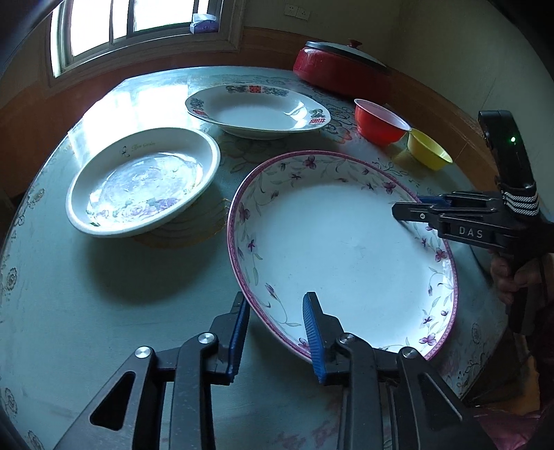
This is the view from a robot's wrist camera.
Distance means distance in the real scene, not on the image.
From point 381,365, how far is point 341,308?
About 7.4 centimeters.
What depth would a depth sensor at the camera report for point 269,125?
27.5 centimeters, roughly.
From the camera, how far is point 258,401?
Looks like 10.0 centimeters.
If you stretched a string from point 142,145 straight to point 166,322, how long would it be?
It's about 19.3 centimeters.
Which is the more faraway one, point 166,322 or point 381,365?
Point 166,322 sits farther back.
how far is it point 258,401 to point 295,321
About 5.6 centimeters, straight-line.
